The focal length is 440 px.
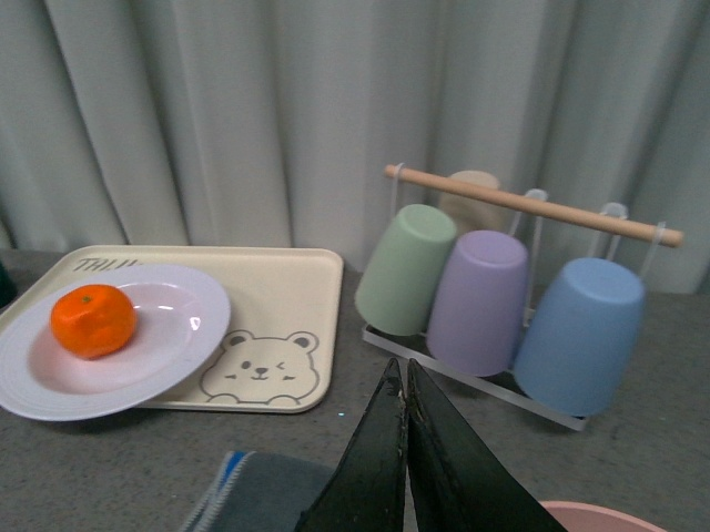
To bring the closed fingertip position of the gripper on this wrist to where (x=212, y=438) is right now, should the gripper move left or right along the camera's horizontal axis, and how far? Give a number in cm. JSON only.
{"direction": "left", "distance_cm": 13.2}

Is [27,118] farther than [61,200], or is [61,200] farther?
[61,200]

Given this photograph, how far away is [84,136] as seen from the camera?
0.53 meters

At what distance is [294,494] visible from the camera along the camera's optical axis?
0.32 metres

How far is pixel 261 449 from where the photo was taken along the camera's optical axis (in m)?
0.37

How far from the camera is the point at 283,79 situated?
0.49 m

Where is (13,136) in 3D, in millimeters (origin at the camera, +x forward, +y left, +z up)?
(530, 414, 163)

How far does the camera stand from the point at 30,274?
605mm

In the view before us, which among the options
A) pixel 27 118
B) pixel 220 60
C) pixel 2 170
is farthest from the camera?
pixel 2 170

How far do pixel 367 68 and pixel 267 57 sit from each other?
0.11m

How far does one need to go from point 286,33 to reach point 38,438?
0.46 m

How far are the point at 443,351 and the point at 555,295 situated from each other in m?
0.10

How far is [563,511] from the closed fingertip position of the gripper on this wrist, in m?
0.19

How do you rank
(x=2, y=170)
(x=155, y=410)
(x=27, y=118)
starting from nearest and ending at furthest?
1. (x=155, y=410)
2. (x=27, y=118)
3. (x=2, y=170)

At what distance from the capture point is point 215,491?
32.4cm

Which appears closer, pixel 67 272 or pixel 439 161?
pixel 439 161

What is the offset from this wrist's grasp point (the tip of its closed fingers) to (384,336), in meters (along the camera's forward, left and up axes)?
(0.376, -0.023, -0.047)

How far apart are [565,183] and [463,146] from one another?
13.9 centimetres

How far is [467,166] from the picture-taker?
525mm

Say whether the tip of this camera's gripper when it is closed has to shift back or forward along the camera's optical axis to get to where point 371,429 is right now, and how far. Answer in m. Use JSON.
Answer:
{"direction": "back", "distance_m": 0.024}

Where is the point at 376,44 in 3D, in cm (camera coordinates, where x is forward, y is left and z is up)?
(43.3, -2.1, 22.4)

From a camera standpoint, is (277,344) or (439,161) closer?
(277,344)

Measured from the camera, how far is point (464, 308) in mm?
346

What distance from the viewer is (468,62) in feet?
1.55

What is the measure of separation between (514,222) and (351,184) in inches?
7.90

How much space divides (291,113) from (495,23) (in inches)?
9.31

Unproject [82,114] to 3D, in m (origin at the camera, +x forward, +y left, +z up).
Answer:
(0.513, 0.320, 0.184)
